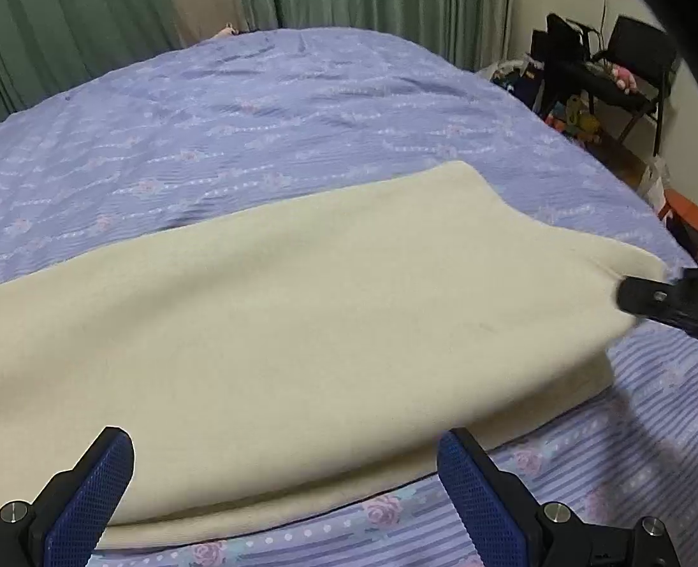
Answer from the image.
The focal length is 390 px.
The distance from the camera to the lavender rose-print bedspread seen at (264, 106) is 50.7 centimeters.
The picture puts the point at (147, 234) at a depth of 29.9 centimeters.
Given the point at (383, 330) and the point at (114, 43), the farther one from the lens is the point at (114, 43).
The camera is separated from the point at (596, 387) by 21.3 centimeters.
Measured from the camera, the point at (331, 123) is 46.8 centimeters away.
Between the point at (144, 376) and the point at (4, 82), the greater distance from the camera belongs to the point at (4, 82).
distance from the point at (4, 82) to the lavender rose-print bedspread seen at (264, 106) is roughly 199.1 centimeters
